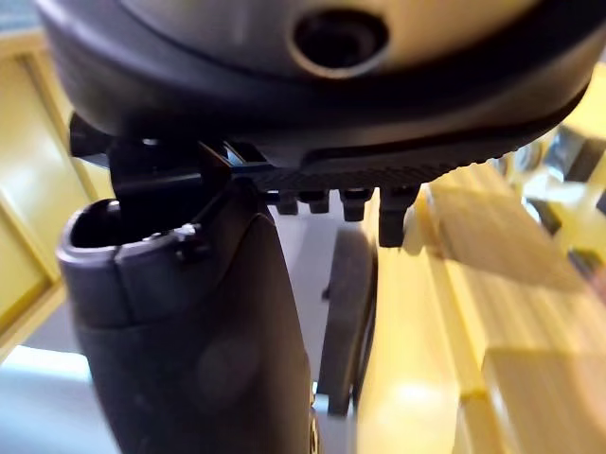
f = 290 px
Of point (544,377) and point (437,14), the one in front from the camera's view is point (437,14).
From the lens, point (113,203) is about 2.3 inches away.
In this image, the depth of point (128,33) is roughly 1.8 inches.
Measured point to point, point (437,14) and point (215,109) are 1.5 inches apart.
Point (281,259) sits 2.9 inches from the camera.
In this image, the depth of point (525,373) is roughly 2.5 inches.
